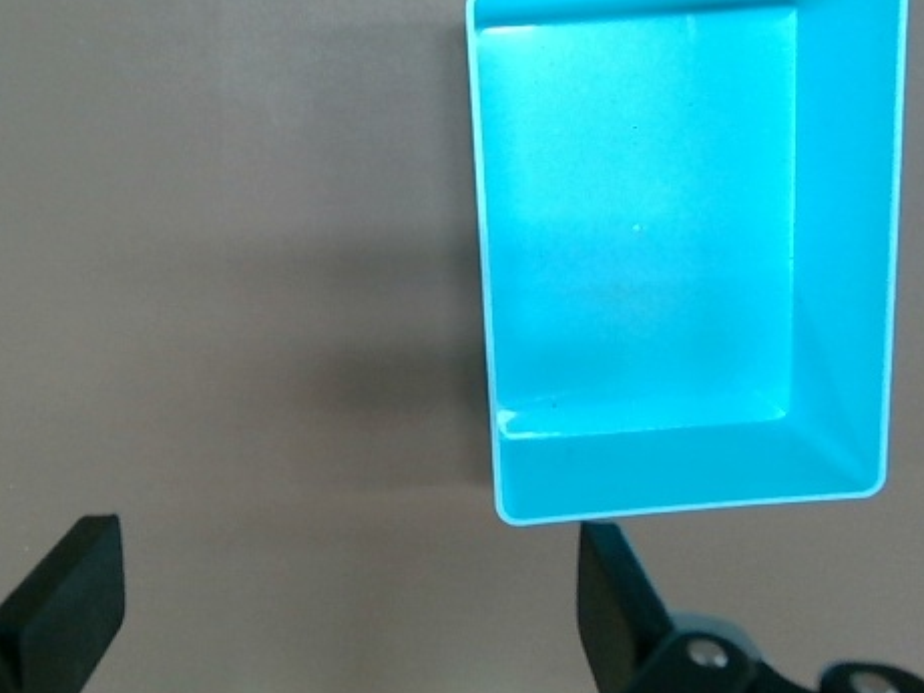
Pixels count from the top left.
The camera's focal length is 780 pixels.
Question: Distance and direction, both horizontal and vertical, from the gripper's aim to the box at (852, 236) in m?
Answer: 0.290 m right, 0.037 m up

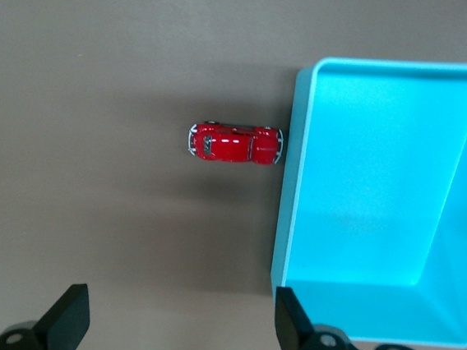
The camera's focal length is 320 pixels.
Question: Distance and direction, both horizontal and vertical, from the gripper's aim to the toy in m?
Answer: 0.048 m right, 0.076 m up

